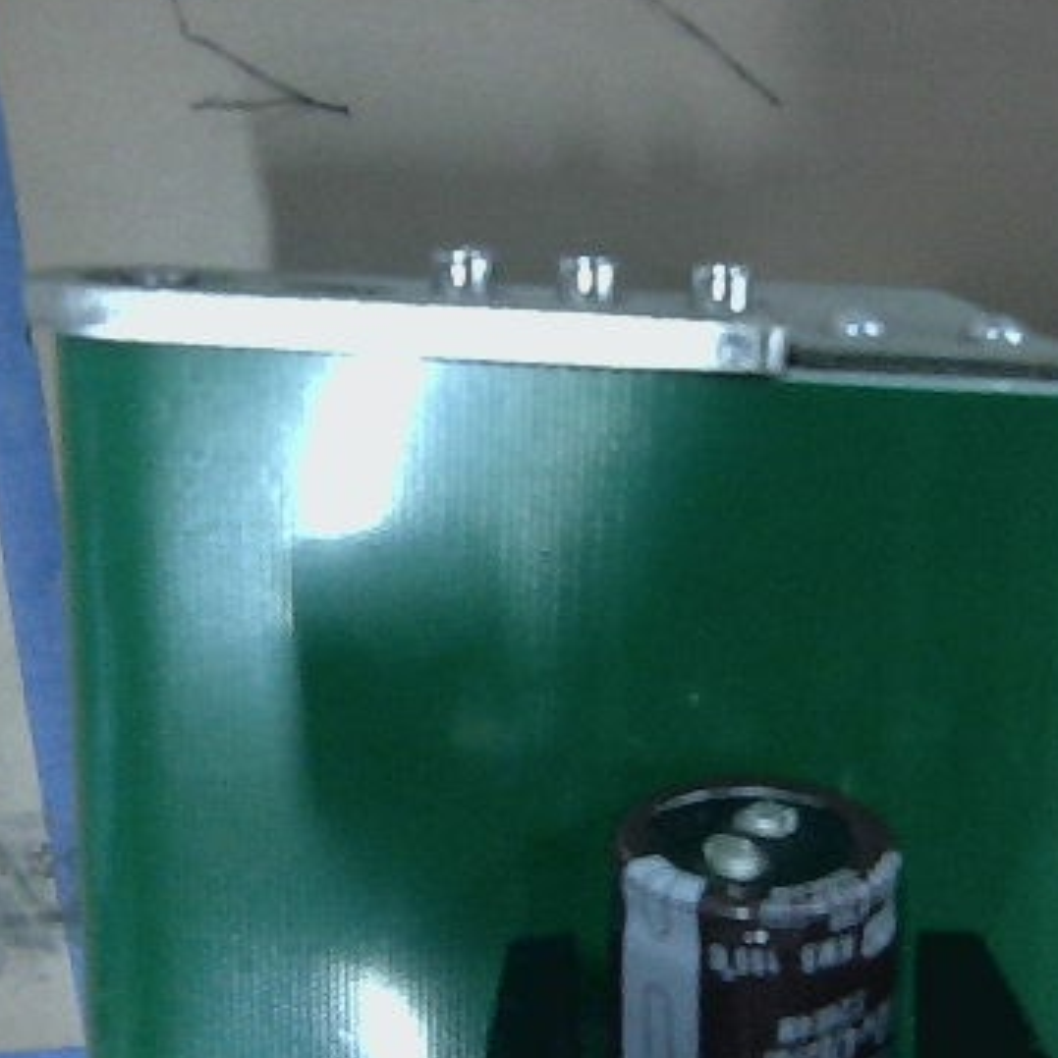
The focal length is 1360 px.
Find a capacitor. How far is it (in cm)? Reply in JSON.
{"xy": [755, 882], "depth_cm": 13.2}
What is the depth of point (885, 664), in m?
0.155
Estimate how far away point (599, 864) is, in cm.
15.9
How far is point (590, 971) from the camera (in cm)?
16.1
